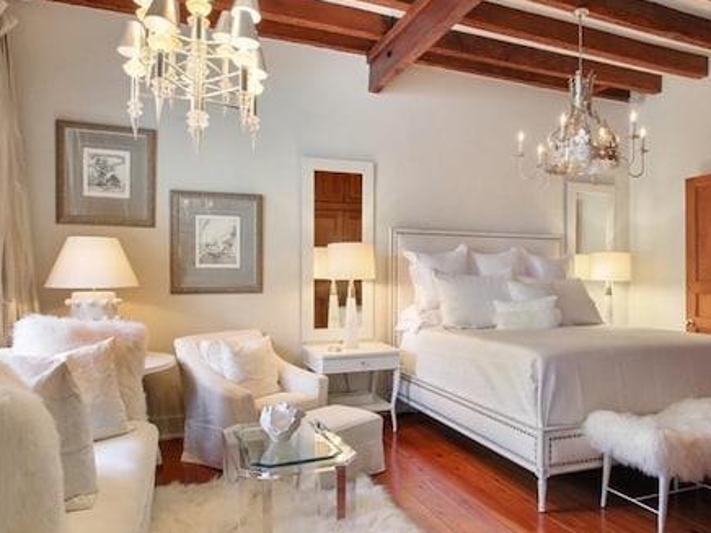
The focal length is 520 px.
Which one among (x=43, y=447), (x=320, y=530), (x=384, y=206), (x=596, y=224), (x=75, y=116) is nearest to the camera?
(x=43, y=447)

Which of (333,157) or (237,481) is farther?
(333,157)

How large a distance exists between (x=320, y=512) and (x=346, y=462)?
358 mm

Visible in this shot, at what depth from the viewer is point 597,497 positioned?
2.65 meters

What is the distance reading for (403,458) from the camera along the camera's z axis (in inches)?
128

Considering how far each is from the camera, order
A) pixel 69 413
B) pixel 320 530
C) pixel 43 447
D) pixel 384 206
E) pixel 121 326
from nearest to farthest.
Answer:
pixel 43 447
pixel 69 413
pixel 320 530
pixel 121 326
pixel 384 206

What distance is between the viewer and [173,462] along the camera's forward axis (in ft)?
10.5

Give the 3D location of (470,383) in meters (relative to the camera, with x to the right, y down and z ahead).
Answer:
(0.71, 0.72, 3.15)

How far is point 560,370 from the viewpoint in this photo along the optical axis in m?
2.56

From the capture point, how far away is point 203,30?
220 cm

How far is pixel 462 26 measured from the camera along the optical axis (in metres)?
3.85

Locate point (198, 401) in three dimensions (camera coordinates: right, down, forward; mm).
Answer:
(-932, 809, 3139)

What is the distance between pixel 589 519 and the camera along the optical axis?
2403 mm

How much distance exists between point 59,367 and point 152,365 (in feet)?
4.40

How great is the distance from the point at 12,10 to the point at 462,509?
4.02m

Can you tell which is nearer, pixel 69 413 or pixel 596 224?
pixel 69 413

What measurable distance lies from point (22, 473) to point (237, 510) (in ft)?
4.25

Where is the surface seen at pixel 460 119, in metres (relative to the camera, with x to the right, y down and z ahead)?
(0.94, -1.30, 4.64)

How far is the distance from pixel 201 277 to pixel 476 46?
2717mm

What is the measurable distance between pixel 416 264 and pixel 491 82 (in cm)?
192

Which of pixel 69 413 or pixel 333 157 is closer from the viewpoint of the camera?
pixel 69 413

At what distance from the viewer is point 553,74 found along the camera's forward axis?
14.3ft

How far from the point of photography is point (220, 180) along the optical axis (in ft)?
12.8
